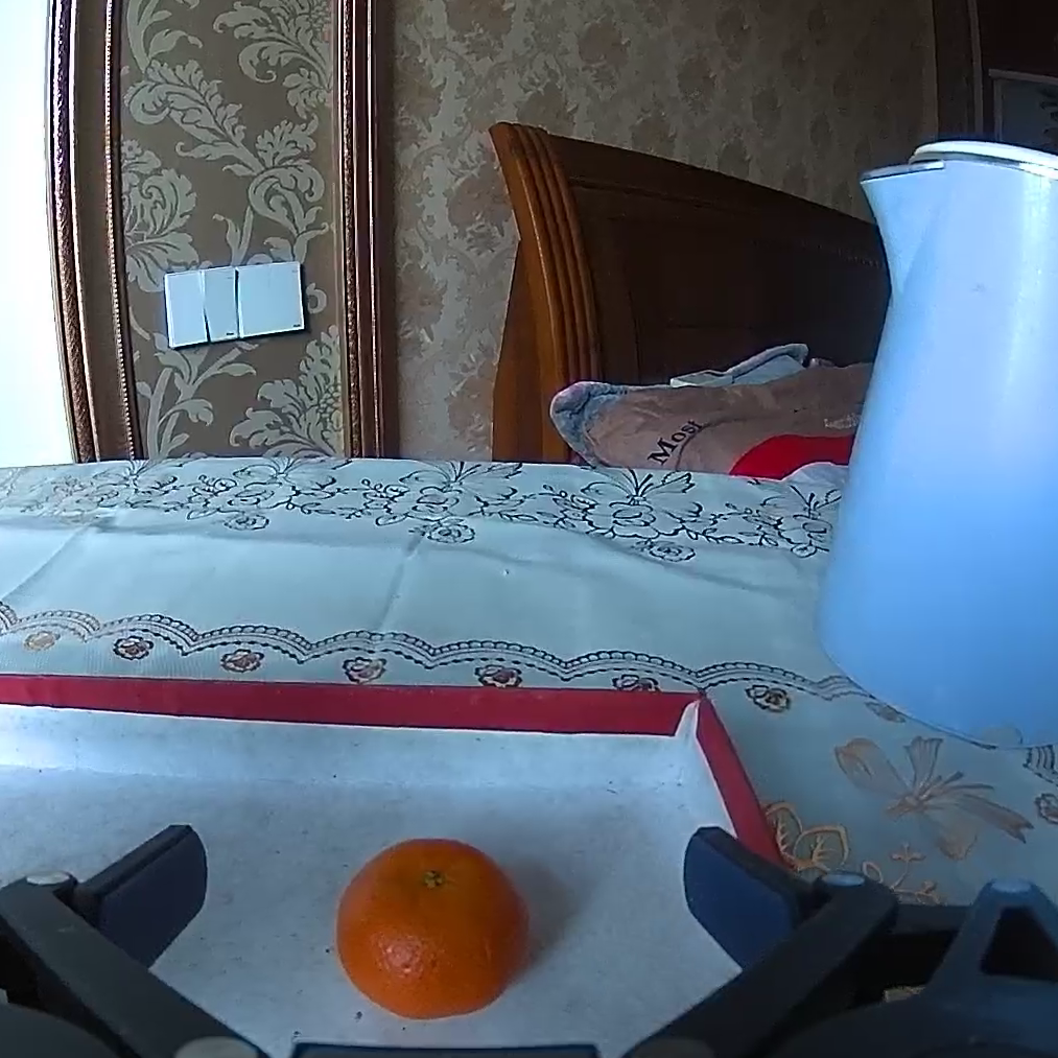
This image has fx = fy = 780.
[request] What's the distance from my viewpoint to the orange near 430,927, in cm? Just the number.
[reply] 15.7
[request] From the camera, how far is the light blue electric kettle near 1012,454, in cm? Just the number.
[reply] 22.5
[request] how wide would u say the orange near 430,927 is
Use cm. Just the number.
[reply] 4.3
